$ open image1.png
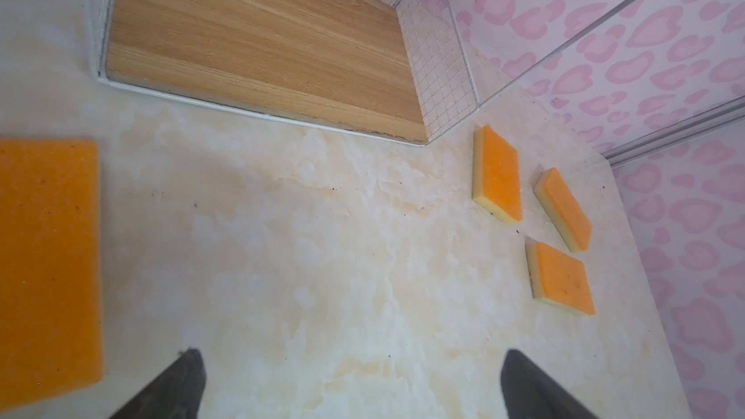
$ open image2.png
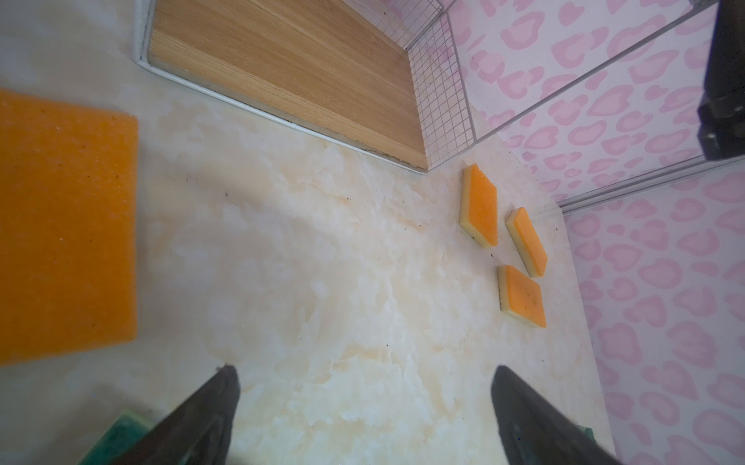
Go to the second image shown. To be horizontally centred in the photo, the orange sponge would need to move right.
